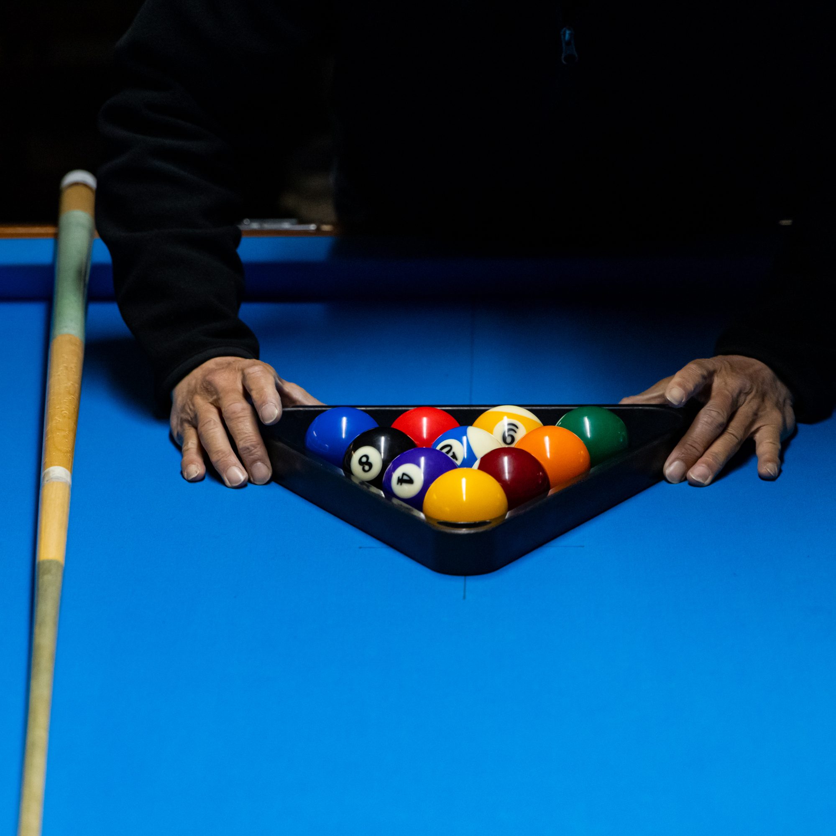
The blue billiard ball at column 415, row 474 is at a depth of 43.9 inches.
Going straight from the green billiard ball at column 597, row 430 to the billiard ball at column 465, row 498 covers 6.2 inches.
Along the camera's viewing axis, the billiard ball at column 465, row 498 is 42.2 inches out.
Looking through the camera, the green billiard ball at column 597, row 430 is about 46.5 inches away.
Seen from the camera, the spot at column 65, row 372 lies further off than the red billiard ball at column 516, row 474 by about 7.8 inches.
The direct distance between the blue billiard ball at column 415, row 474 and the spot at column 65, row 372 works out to 14.6 inches.
